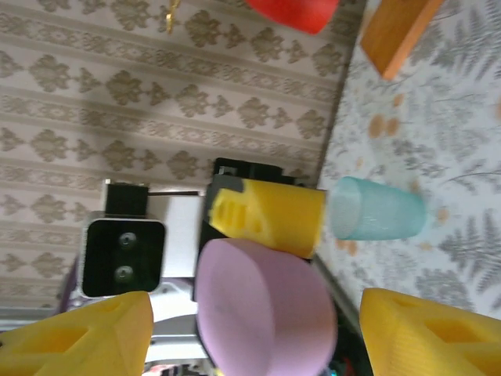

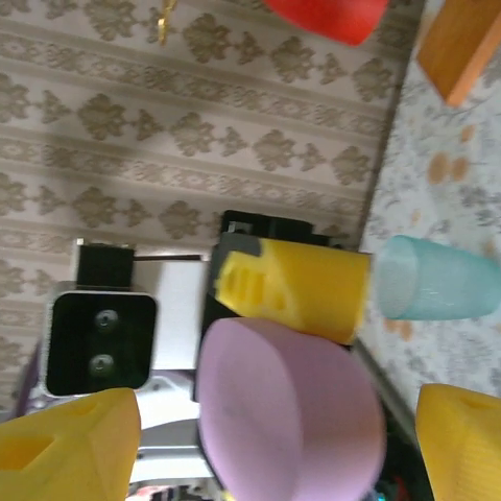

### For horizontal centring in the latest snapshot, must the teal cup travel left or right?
Left.

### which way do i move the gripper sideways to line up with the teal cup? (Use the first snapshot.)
Right.

